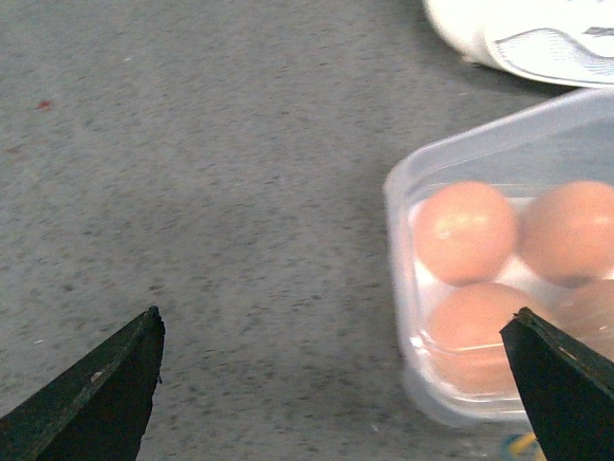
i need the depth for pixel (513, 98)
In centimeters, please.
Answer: 29.6 cm
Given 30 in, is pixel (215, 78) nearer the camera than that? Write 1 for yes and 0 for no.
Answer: 1
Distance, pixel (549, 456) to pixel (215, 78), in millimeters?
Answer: 304 mm
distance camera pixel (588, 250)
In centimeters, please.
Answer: 16.6 cm
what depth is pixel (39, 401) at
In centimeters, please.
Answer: 6.8 cm
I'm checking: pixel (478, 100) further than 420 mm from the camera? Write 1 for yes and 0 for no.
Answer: 0
